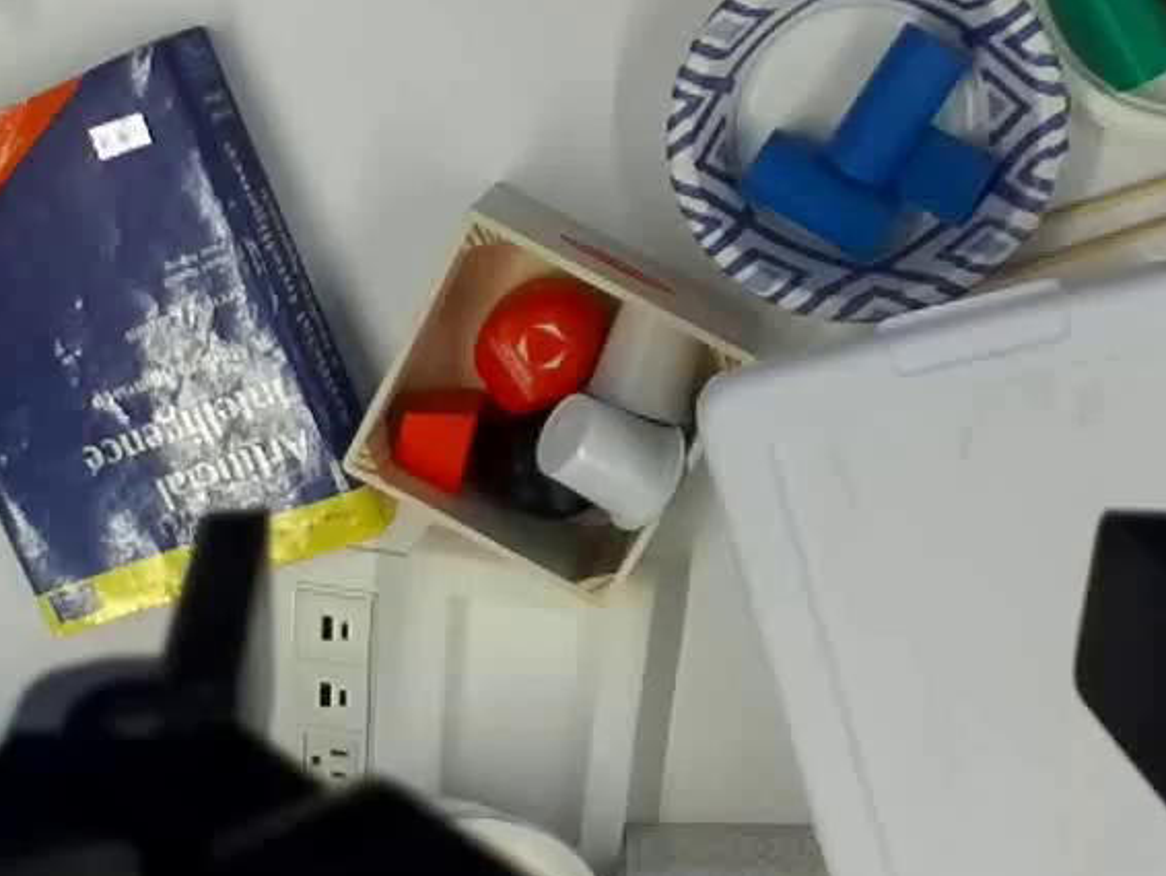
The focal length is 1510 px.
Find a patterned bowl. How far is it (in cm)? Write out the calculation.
Location: (711, 118)
Opposite edges: (670, 182), (1063, 74)
Span in pixels = √((1063 - 670)² + (182 - 74)²) = 408 px
Actual span ≈ 14.9 cm
Distance = focal length · actual span / span in pixels = 1510 · 14.9 / 408 = 55.1 cm
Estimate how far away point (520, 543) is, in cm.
65.0
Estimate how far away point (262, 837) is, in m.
0.094
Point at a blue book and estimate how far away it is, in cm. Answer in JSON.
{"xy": [114, 310], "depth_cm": 67.5}
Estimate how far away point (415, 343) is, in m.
0.639
